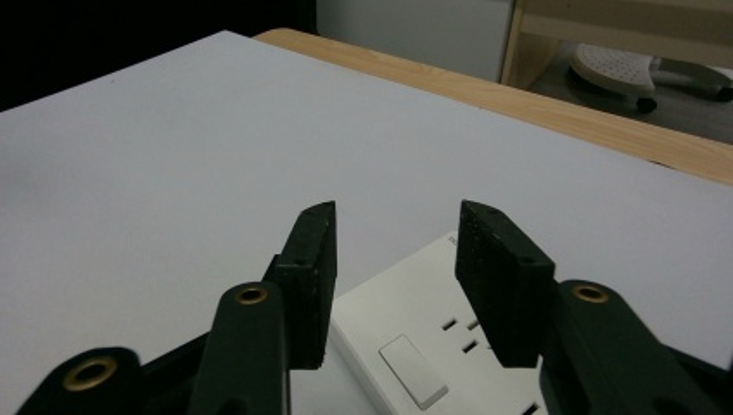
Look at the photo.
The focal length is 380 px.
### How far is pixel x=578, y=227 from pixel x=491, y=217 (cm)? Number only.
17.9

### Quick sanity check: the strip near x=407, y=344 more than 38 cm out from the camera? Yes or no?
no

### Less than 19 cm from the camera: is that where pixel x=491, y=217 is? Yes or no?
yes

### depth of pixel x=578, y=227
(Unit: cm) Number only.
23.7

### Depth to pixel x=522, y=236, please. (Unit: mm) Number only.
82

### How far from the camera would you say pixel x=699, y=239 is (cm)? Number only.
22.5

